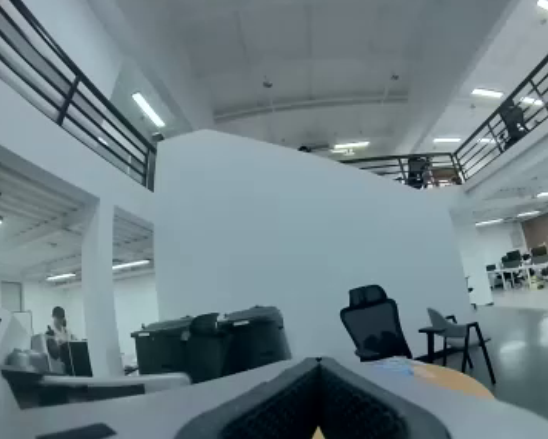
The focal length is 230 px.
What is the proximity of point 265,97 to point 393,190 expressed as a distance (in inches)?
152.85

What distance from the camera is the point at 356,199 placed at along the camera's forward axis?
100.40 inches

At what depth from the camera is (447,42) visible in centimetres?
297.8

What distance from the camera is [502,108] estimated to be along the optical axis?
2.52 meters

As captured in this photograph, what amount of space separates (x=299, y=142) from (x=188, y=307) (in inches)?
212.60

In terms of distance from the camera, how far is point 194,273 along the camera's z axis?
8.541 feet

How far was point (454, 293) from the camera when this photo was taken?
2.08m

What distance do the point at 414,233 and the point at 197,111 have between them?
15.520 feet

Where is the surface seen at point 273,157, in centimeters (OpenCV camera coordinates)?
(-2.1, -74.6, 283.0)

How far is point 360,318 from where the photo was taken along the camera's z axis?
1583 millimetres

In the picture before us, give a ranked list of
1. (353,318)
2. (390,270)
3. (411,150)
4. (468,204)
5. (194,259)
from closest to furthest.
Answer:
(353,318) → (390,270) → (194,259) → (468,204) → (411,150)

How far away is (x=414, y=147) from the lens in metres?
5.33

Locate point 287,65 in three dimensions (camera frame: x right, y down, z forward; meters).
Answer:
(0.147, -3.079, 4.298)

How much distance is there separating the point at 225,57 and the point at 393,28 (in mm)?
3147

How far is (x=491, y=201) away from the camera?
3386mm

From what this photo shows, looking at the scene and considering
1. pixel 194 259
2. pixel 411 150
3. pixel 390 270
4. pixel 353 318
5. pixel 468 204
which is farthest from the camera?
pixel 411 150

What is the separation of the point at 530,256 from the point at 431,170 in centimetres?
359.9

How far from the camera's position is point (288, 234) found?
8.354ft

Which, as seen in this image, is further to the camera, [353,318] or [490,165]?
[490,165]

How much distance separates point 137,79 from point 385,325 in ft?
18.20

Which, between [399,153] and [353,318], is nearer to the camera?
[353,318]

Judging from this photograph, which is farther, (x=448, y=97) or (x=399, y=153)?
(x=399, y=153)

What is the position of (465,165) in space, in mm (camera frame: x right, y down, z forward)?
(4437, -1408, 4305)
